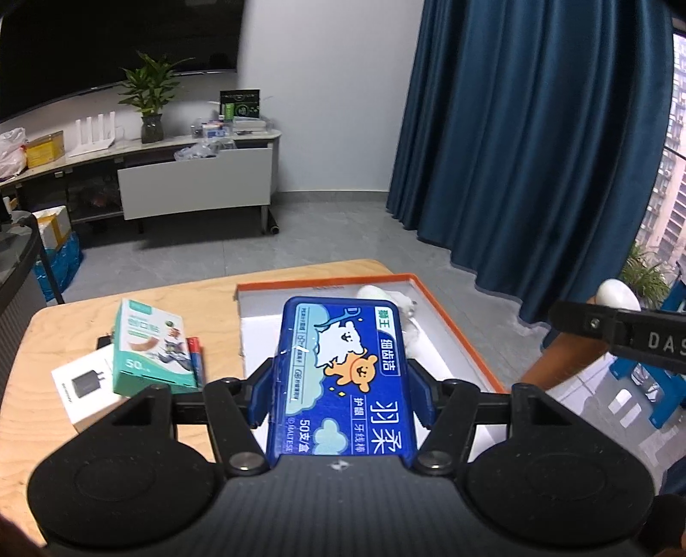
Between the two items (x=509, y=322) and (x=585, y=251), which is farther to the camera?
(x=509, y=322)

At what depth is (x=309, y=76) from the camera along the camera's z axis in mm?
1311

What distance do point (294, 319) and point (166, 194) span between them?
1.139 meters

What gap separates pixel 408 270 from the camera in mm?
1293

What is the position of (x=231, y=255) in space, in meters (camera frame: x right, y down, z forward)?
(-0.445, -0.149, 1.211)

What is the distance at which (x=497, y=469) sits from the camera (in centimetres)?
5.2

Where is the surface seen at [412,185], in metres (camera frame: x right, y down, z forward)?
(0.347, -0.541, 1.532)

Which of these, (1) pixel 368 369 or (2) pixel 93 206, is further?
(2) pixel 93 206

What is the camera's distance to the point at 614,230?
0.704m

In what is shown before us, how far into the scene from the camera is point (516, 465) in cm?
5.2

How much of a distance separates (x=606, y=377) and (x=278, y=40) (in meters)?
2.010

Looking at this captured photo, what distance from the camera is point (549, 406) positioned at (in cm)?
7.7

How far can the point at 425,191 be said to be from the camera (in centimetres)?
151.4

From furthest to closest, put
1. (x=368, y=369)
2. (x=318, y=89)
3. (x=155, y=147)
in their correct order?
(x=318, y=89), (x=155, y=147), (x=368, y=369)

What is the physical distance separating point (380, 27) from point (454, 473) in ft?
5.992

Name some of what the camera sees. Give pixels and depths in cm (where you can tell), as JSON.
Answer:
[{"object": "white charger box", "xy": [86, 386], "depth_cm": 19.4}, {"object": "orange-rimmed white tray", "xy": [452, 328], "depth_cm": 34.3}, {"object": "green-and-white box", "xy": [150, 347], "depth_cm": 23.2}, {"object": "wooden table", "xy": [64, 334]}, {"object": "blue floss-pick box", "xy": [343, 377], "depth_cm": 12.7}]

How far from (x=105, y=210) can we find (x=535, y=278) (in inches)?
68.55

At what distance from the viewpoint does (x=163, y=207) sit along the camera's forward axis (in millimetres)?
1038
